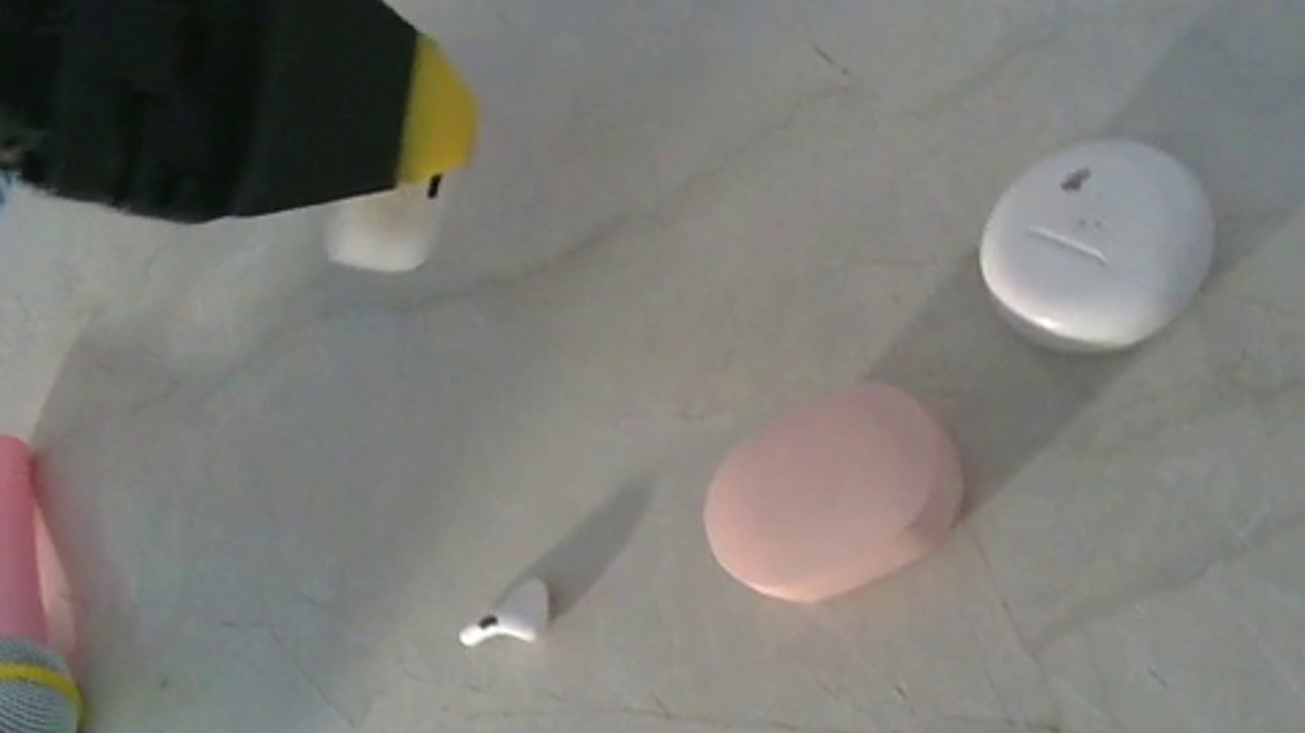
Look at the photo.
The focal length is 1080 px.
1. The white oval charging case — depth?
Approximately 23.0cm.
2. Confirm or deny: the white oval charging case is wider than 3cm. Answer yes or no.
Yes.
